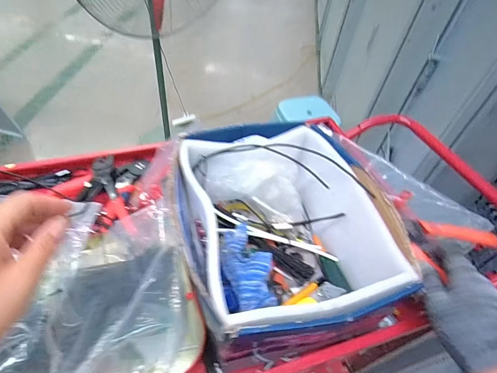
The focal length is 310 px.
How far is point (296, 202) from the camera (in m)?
0.351
